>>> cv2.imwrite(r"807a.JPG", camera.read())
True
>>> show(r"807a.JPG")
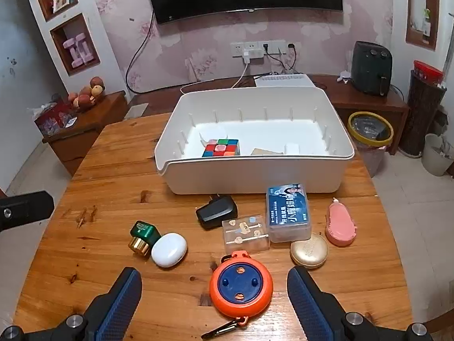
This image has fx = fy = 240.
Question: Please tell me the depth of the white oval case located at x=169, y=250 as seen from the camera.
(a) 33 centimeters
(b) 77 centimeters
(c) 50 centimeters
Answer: a

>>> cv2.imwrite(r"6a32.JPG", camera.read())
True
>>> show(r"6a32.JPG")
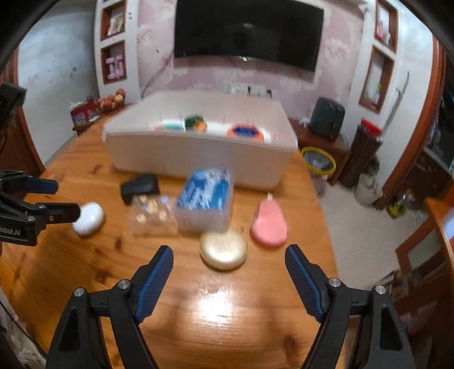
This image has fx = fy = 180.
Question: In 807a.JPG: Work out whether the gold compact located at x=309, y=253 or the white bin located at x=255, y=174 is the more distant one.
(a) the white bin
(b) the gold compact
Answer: a

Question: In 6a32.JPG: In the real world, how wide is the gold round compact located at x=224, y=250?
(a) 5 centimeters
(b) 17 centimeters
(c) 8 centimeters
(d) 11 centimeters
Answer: a

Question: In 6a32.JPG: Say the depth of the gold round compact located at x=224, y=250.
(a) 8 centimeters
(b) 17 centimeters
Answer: b

